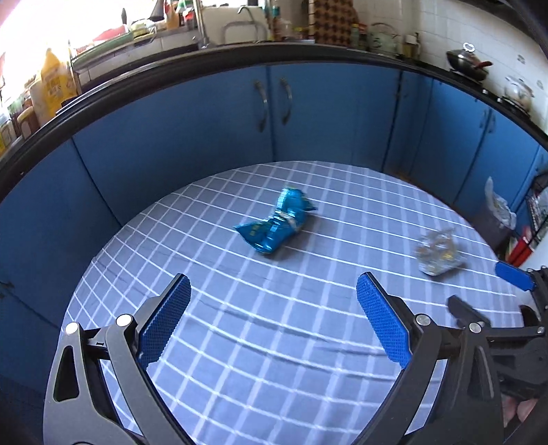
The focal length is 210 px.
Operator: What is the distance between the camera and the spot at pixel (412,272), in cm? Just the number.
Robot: 18.1
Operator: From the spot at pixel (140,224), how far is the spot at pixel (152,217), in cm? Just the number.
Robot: 2.0
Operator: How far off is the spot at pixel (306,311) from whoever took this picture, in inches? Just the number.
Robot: 6.6
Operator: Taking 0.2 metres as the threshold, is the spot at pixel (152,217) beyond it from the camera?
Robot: yes
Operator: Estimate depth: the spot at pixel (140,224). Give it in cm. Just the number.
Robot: 24.5
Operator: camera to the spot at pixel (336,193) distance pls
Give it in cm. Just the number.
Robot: 26.5
